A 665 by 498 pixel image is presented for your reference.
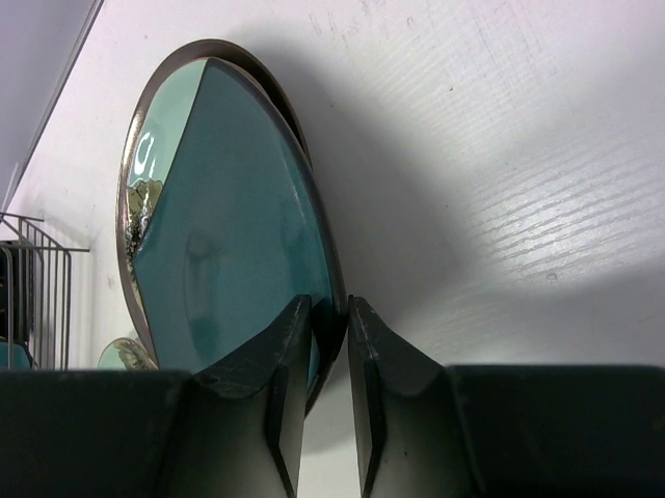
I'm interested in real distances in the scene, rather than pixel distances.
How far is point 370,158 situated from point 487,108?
2.33 inches

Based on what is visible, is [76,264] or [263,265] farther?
[76,264]

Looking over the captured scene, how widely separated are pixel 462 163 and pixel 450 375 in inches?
6.00

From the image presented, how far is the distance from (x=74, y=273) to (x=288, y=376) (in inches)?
20.30

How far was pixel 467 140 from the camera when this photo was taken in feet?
0.558

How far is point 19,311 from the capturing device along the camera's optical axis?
0.599m

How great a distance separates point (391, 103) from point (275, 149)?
0.060 m

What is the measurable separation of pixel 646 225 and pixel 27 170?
2.439 feet

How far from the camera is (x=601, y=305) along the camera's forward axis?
5.56 inches

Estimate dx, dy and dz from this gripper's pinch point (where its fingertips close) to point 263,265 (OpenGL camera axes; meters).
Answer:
(-0.031, 0.012, -0.046)

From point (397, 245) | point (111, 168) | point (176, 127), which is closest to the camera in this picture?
point (397, 245)

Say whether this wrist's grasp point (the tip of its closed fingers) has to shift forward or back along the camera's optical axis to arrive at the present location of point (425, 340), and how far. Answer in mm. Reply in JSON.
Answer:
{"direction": "forward", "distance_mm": 38}

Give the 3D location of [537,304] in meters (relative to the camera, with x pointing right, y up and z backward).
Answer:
(0.079, -0.022, -0.155)

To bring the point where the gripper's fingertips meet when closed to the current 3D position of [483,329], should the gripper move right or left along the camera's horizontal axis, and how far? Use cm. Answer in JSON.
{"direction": "right", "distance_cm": 6.4}

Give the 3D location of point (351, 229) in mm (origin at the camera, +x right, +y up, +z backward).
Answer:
(12, 9, -212)

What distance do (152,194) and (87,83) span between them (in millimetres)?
237

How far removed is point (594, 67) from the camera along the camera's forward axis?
13.9 cm

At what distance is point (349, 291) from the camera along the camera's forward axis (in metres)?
0.214

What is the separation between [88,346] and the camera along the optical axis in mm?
475

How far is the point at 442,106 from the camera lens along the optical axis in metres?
0.177

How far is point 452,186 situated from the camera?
17.5 cm

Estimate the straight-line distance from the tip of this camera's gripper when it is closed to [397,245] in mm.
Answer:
60

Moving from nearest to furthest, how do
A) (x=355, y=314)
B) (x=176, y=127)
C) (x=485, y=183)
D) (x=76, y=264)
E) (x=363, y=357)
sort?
(x=363, y=357), (x=355, y=314), (x=485, y=183), (x=176, y=127), (x=76, y=264)

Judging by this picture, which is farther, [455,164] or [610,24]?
[455,164]

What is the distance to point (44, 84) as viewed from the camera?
0.531 meters

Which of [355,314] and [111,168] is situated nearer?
[355,314]

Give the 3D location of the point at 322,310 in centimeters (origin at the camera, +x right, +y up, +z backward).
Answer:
(-0.2, -2.3, -14.6)
